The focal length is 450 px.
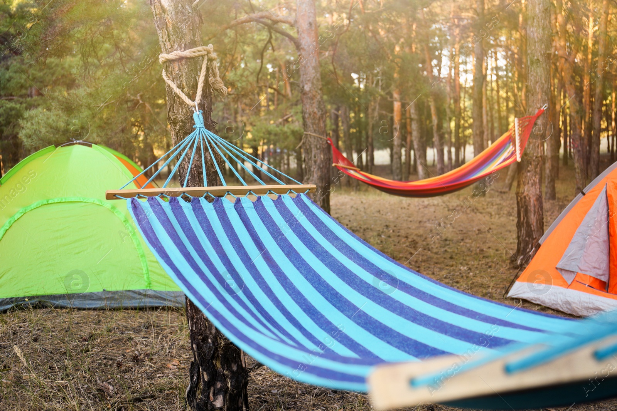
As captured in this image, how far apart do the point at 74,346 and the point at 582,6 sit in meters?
8.70

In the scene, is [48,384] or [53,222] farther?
[53,222]

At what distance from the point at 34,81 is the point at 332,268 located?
7.40 metres

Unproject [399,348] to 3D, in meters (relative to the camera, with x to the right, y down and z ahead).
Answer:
(0.25, 0.39, 1.23)

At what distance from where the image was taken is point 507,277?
150 inches

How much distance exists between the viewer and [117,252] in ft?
10.7

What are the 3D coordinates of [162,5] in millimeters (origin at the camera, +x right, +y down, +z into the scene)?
(-609, -836, 1879)

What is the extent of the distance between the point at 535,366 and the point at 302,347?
58 cm

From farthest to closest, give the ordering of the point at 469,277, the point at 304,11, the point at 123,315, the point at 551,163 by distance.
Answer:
the point at 551,163 → the point at 304,11 → the point at 469,277 → the point at 123,315

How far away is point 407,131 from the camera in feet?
43.8

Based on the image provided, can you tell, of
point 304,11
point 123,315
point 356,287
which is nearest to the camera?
point 356,287

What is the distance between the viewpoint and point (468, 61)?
13.6 metres

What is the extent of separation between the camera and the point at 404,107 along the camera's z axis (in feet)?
38.8

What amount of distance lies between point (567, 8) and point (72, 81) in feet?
27.1

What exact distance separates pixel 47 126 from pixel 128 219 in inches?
111

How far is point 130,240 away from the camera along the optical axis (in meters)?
3.26

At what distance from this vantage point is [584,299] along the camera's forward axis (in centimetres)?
282

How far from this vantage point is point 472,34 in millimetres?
8758

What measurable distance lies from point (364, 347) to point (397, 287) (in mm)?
369

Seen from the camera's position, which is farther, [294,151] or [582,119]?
[294,151]

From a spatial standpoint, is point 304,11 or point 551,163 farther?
point 551,163

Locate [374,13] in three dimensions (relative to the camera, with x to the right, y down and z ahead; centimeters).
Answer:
(95, -275, 643)

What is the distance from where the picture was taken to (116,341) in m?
2.58
